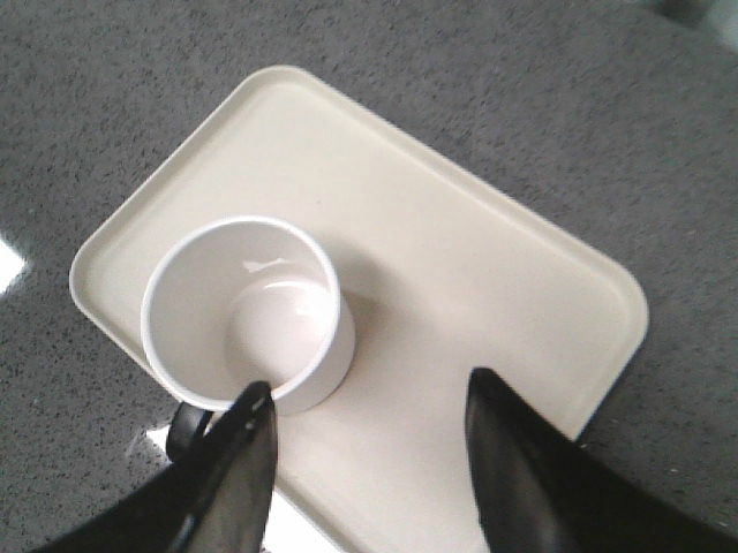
I'm checking: the point at (384,156) further than 70cm from the camera? Write 1 for yes and 0 for no. Answer: 0
How far back from the lens is the point at (505,97) in cm? Answer: 38.7cm
the camera and the point at (49,176) more than 95cm apart? Write 1 for yes and 0 for no. Answer: 0
Verify: the point at (676,384) has smaller depth from the camera than the point at (269,436). Write 1 for yes and 0 for no. Answer: 0
The point at (662,482) and the point at (49,176): distance in cm? Answer: 43.2cm
For this image, determine the depth of the point at (55,118). In cm, please. Answer: 42.4cm
